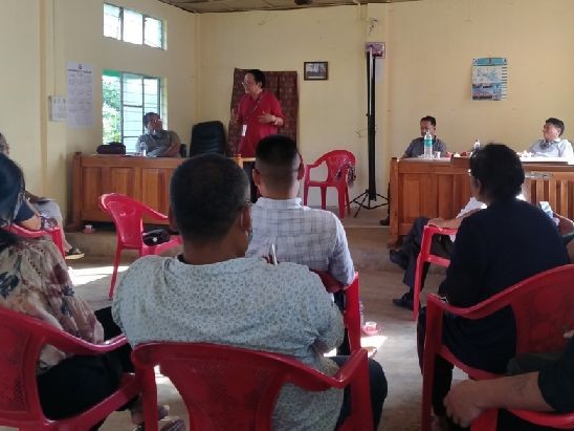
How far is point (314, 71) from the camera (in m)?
9.457
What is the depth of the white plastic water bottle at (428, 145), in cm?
666.8
